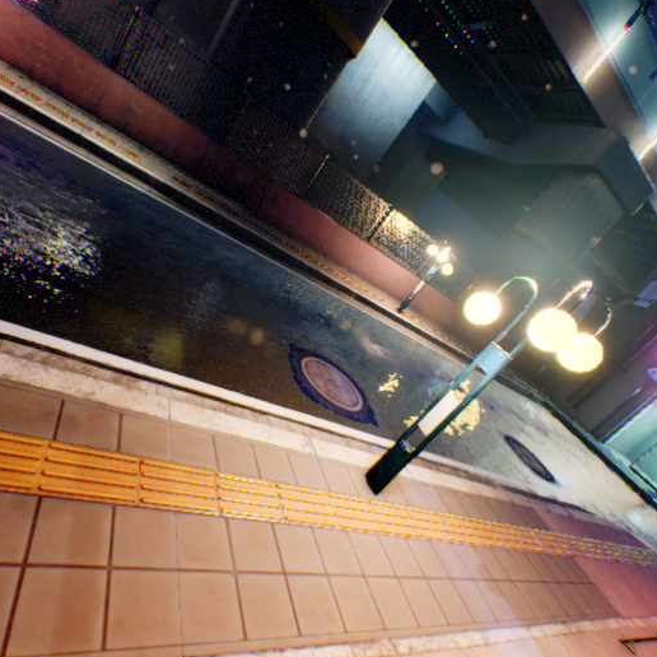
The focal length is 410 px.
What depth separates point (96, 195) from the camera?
227 inches

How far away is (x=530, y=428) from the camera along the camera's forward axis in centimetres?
1184

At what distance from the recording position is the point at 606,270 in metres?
28.6

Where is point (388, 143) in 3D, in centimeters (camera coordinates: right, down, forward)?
(326, -1018, 2266)

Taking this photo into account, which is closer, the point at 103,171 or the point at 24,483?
the point at 24,483

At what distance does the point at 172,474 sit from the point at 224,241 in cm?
617

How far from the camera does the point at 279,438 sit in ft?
11.4

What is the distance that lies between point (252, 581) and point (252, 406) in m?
1.89

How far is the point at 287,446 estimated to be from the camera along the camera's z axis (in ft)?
11.3

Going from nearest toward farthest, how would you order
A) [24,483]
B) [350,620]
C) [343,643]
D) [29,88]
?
[24,483] → [343,643] → [350,620] → [29,88]

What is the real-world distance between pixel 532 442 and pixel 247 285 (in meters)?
8.36

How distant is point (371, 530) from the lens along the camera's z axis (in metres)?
3.26

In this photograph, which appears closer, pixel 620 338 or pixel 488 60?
pixel 488 60

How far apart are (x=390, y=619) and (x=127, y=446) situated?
2.01 m

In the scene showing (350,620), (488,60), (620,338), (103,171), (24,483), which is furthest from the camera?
(620,338)

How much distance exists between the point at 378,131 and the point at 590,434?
17.7 meters

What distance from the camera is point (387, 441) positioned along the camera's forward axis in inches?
208

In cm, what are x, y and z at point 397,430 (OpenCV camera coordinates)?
(96, 144, 577)

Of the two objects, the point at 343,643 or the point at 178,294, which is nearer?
the point at 343,643

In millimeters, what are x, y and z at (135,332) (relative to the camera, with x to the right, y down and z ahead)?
(-1821, 44, 3737)

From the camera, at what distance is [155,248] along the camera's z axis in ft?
18.3

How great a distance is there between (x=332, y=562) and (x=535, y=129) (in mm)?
20936

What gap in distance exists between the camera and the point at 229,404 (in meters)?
3.78
